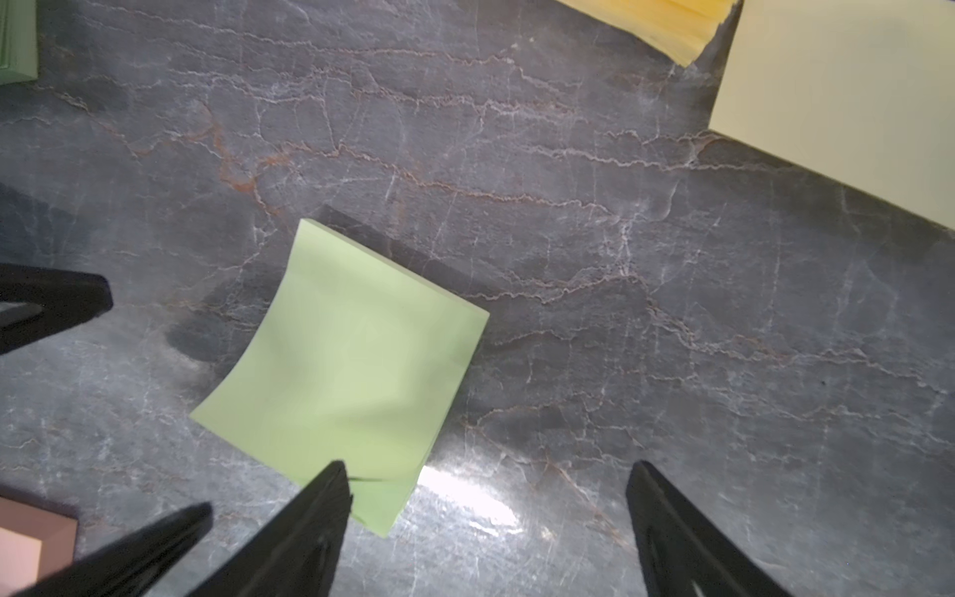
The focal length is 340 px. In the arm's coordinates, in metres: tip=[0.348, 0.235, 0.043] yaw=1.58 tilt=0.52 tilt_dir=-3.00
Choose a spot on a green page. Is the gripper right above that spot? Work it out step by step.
Green page: pixel (343, 382)
Going straight down, the gripper lands at: (494, 435)
Offset right in the image ≈ -0.060 m
Offset up in the image ≈ 0.019 m
Image right, in the arm's axes = (cos(yaw), sin(yaw)) = (cos(1.58), sin(1.58)) = (-0.009, 1.000)
Image up, in the arm's axes = (-sin(yaw), cos(yaw)) = (-1.000, -0.009)
Move = offset right × image right + offset up × image up = -0.060 × (-0.009, 1.000) + 0.019 × (-1.000, -0.009) = (-0.018, -0.060) m
Goal = tip + move = (0.348, 0.235) + (-0.018, -0.060) = (0.330, 0.175) m
Distance to move = √((-0.018)² + (-0.060)²) = 0.063 m
Lined up (within 0.02 m)? 0.063 ≥ 0.02, so no
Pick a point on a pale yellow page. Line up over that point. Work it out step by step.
Pale yellow page: pixel (837, 90)
Going straight down, the gripper lands at: (494, 435)
Offset right in the image ≈ 0.122 m
Offset up in the image ≈ 0.119 m
Image right, in the arm's axes = (cos(yaw), sin(yaw)) = (cos(1.58), sin(1.58)) = (-0.009, 1.000)
Image up, in the arm's axes = (-sin(yaw), cos(yaw)) = (-1.000, -0.009)
Move = offset right × image right + offset up × image up = 0.122 × (-0.009, 1.000) + 0.119 × (-1.000, -0.009) = (-0.120, 0.121) m
Goal = tip + move = (0.348, 0.235) + (-0.120, 0.121) = (0.228, 0.356) m
Distance to move = √((-0.120)² + 0.121²) = 0.170 m
Already lined up (within 0.02 m)? 0.170 ≥ 0.02, so no
